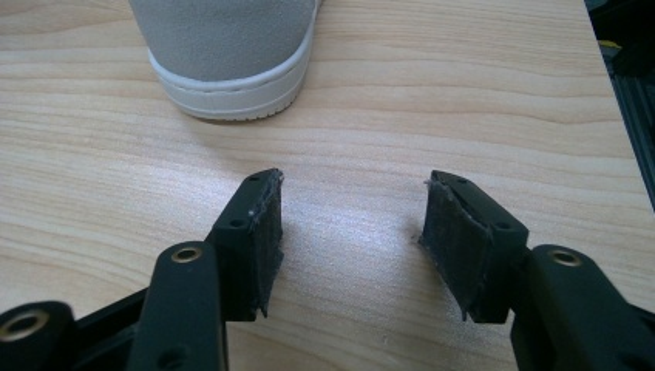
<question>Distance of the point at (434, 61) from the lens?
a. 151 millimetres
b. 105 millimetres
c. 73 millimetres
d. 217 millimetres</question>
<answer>a</answer>
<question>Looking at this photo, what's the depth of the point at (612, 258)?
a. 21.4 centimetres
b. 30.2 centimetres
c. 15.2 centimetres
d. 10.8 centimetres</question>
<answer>d</answer>
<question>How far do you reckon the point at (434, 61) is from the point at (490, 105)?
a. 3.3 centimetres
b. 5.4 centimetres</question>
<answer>a</answer>
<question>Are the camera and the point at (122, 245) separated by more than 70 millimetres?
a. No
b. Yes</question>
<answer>b</answer>
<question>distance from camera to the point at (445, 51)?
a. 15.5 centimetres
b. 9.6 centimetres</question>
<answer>a</answer>
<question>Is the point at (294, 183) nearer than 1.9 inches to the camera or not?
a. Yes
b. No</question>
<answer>b</answer>
